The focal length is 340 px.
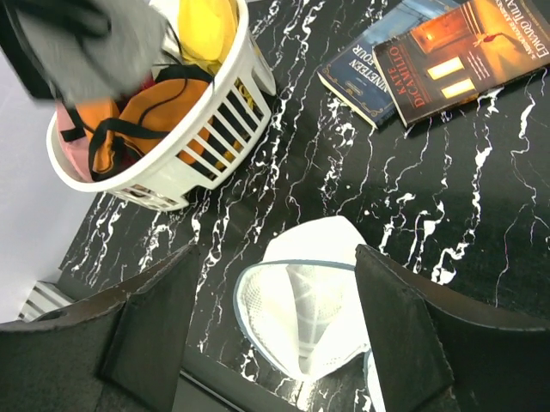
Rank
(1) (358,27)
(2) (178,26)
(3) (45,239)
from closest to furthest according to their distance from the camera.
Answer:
(2) (178,26), (1) (358,27), (3) (45,239)

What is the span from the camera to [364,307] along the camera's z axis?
13.4 centimetres

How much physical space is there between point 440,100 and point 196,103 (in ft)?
1.05

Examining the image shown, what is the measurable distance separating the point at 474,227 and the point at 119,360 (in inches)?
15.94

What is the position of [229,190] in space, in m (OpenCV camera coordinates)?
(-0.082, -0.032, 0.572)

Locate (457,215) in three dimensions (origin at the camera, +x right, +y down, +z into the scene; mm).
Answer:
(213, 7, 397)

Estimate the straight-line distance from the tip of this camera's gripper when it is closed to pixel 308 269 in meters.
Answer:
0.30

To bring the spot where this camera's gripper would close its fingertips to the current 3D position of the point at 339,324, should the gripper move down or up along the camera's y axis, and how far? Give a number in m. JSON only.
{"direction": "down", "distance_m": 0.104}

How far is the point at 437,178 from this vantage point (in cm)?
42.4

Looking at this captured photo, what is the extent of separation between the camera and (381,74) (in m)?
0.49

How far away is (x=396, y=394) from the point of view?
0.325 ft

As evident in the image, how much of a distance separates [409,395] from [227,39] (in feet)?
1.60

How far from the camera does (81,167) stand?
0.53 meters

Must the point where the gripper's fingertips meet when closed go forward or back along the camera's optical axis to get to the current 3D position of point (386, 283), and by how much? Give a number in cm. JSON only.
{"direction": "back", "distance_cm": 4.2}

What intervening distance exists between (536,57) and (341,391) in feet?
1.53

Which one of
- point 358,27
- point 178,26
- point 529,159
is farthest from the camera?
point 358,27

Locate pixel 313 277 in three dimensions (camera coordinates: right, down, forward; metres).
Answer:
(0.045, 0.089, 0.440)

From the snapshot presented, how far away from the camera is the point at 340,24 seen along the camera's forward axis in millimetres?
604

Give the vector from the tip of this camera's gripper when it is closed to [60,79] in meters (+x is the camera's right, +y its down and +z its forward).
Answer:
(-0.182, -0.130, 0.132)

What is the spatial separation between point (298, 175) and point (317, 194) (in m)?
0.05

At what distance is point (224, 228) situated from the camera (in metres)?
0.55

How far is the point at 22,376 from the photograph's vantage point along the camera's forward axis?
0.174 feet

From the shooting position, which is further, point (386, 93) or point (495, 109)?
point (386, 93)

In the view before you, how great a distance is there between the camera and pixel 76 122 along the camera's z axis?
550mm

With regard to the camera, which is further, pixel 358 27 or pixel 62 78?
pixel 358 27

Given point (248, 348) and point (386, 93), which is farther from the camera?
point (386, 93)

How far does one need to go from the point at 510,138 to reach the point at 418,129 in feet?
0.36
